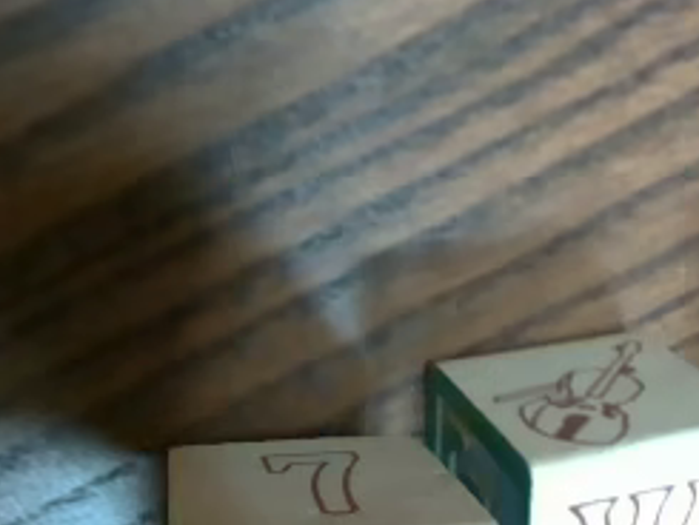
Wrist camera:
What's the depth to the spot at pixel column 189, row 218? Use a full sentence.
From where the picture was taken, the spot at pixel column 189, row 218 is about 107mm away.

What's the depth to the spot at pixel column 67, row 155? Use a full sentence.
From where the picture was taken, the spot at pixel column 67, row 155 is about 101mm away.

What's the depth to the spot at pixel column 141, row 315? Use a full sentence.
From where the picture was taken, the spot at pixel column 141, row 315 is about 109mm away.

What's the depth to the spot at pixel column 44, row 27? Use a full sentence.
From where the picture was taken, the spot at pixel column 44, row 27 is about 97mm away.

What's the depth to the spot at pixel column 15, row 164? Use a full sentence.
From where the picture was taken, the spot at pixel column 15, row 164 is about 100mm away.

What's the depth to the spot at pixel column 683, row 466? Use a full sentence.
From where the picture was taken, the spot at pixel column 683, row 466 is about 101mm away.

